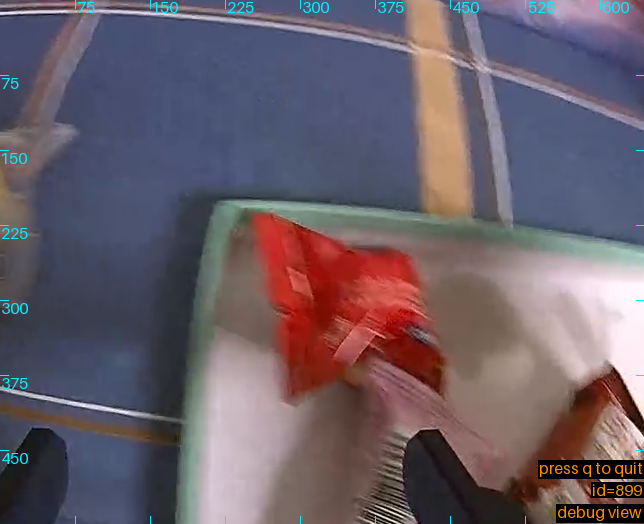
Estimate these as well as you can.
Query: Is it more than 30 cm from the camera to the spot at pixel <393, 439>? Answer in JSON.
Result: {"answer": false}
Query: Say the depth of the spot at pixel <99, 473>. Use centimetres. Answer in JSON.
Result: {"answer_cm": 17.2}
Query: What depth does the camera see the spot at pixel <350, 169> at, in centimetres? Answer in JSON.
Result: {"answer_cm": 25.0}
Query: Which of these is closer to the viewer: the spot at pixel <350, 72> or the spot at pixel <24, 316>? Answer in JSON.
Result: {"answer": "spot at pixel <24, 316>"}
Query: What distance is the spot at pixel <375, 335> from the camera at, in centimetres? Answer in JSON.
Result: {"answer_cm": 16.6}
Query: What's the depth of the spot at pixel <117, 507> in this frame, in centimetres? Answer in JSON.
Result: {"answer_cm": 16.8}
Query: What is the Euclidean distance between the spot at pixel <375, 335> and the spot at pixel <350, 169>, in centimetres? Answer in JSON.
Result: {"answer_cm": 10.7}
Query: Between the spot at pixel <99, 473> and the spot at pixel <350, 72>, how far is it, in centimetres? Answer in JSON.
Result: {"answer_cm": 23.2}
